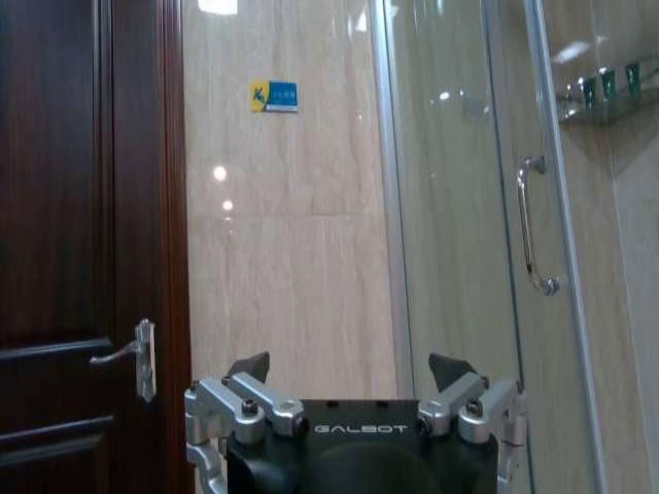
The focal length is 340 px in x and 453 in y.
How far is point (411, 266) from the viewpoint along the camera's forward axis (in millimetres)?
807

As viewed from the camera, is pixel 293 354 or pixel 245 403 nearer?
pixel 245 403

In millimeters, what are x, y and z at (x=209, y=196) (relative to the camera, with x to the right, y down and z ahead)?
(-281, -95, 750)

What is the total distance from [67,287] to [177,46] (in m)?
0.477

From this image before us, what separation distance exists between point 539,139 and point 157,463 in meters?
0.884

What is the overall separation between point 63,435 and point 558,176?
39.47 inches

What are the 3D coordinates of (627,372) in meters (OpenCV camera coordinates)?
(0.862, 0.265, 0.979)

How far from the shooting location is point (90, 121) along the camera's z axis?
2.555 ft

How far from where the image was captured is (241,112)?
0.785 meters

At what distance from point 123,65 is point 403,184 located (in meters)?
0.713

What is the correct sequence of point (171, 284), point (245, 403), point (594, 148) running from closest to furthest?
point (245, 403), point (171, 284), point (594, 148)

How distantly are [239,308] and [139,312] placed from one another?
24.9 centimetres

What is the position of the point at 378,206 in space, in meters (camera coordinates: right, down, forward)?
(0.109, -0.086, 0.830)

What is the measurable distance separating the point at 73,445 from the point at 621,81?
1.550 meters

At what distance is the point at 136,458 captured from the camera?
2.450 ft

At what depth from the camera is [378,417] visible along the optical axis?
13.9cm

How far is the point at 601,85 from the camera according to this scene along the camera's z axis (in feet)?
3.155

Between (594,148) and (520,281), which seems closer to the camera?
(520,281)

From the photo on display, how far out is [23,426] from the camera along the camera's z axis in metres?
0.705

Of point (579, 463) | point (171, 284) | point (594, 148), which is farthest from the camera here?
point (594, 148)

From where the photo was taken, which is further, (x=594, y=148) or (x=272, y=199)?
(x=594, y=148)

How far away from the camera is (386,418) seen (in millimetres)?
139

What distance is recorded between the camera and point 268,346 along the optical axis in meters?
0.747
